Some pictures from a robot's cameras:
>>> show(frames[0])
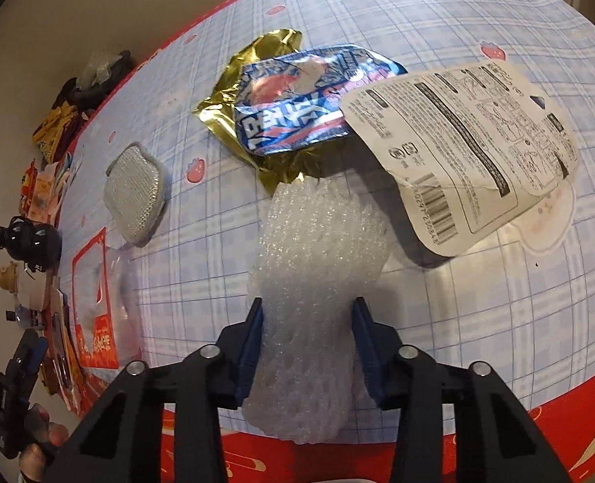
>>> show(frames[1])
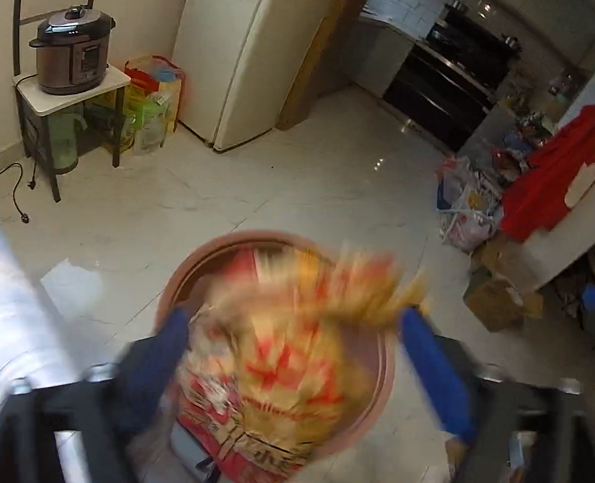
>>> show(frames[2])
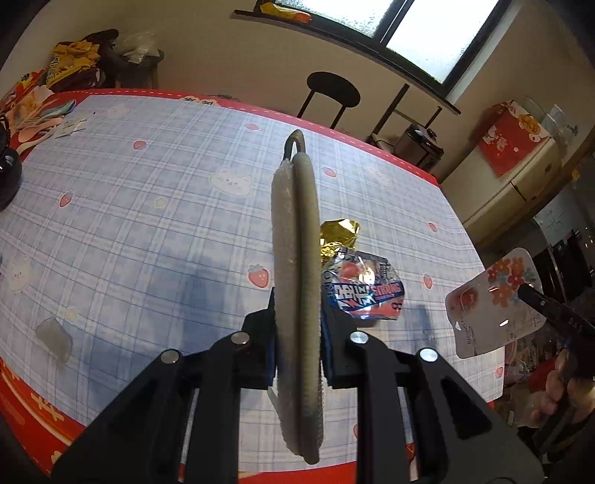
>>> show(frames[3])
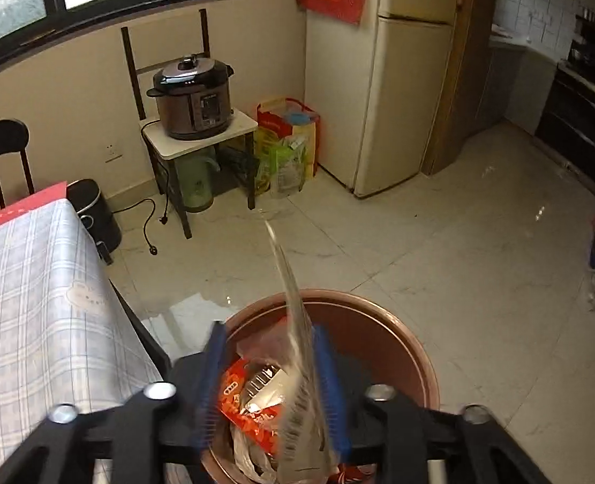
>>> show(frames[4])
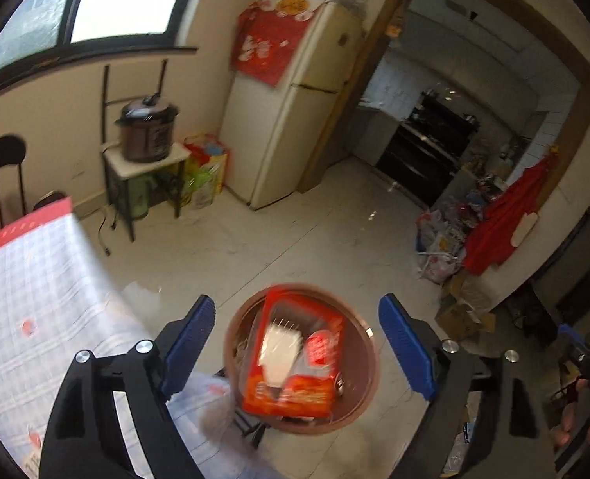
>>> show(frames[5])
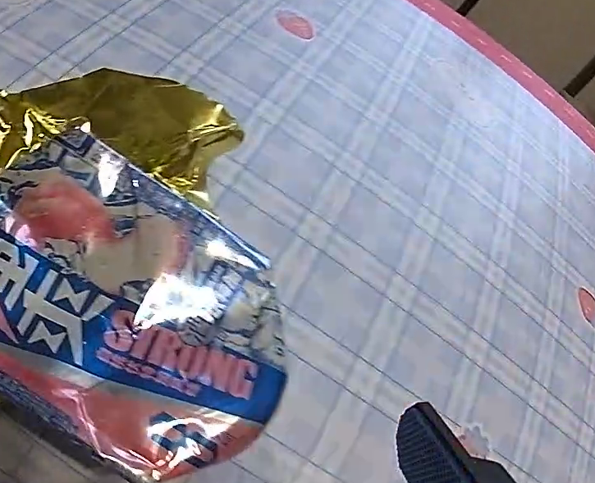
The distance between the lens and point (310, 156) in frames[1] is 178.8 centimetres.
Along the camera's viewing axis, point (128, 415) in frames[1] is 6.7 centimetres out.
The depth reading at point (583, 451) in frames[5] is 24.4 centimetres.
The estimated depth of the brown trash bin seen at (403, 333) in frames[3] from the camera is 35.2 centimetres.
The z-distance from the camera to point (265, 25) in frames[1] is 101.2 centimetres.
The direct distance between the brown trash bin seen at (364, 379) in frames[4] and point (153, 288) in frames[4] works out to 101.4 centimetres.
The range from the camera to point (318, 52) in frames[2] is 90.3 centimetres.
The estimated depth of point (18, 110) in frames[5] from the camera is 16.0 centimetres.
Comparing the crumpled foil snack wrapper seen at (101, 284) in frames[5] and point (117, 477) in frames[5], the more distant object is point (117, 477) in frames[5].
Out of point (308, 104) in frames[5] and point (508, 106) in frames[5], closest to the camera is point (308, 104) in frames[5].
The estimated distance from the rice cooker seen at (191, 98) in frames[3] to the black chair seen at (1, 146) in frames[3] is 65.8 centimetres.
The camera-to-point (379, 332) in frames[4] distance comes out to 126.5 centimetres.
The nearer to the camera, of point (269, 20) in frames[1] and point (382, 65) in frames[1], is point (269, 20) in frames[1].
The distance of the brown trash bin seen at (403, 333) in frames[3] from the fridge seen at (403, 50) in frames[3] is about 114.4 centimetres.
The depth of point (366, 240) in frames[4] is 186.1 centimetres.
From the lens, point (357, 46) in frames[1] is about 217.9 centimetres away.
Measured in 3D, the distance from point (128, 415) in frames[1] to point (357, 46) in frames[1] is 273.6 centimetres.
